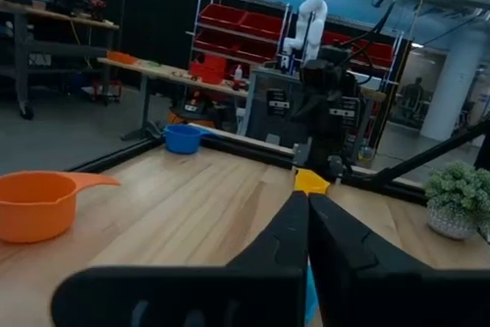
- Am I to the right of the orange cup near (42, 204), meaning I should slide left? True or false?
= True.
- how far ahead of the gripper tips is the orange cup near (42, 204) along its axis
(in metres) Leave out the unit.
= 0.197
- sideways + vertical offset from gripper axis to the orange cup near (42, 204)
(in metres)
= 0.264 to the left, 0.109 down
